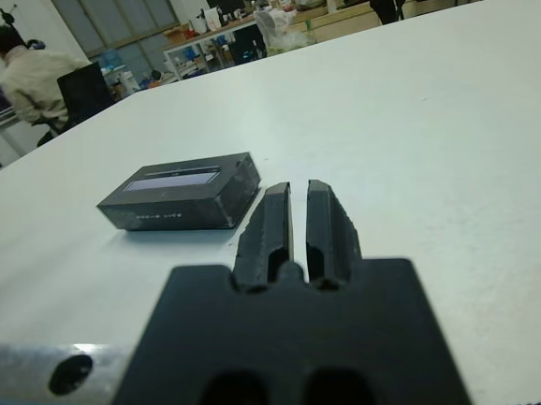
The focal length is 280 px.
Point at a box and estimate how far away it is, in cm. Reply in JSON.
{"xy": [198, 194], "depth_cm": 18.4}
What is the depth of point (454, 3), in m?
2.003
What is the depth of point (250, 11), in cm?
352.8
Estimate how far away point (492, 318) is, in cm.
10.1
